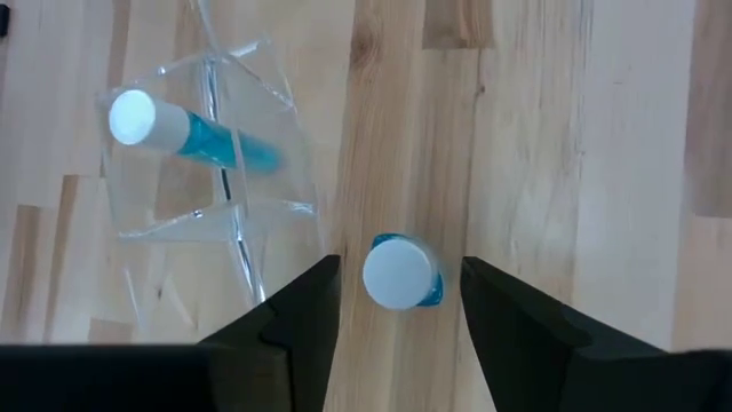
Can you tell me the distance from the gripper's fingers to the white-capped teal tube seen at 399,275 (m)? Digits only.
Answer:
0.006
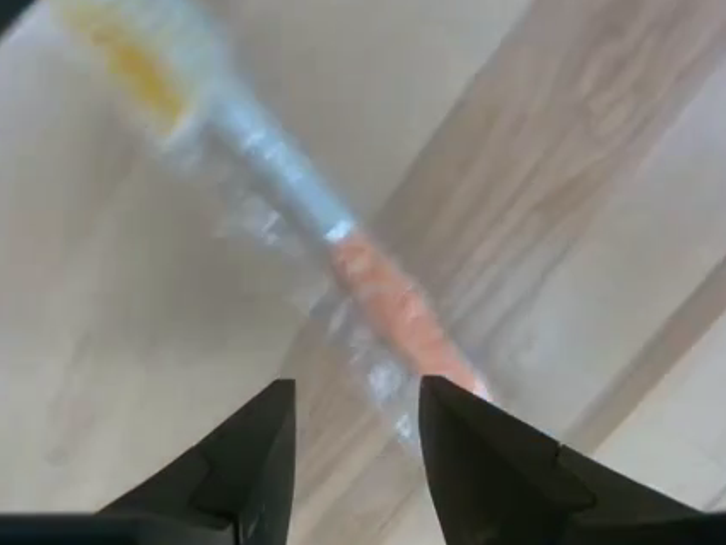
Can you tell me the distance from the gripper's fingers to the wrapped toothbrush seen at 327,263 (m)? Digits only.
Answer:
0.029
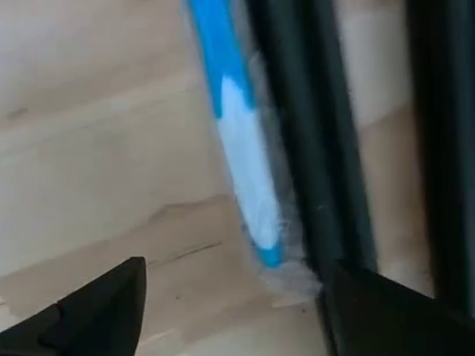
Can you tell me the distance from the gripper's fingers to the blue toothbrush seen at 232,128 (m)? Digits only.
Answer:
0.043
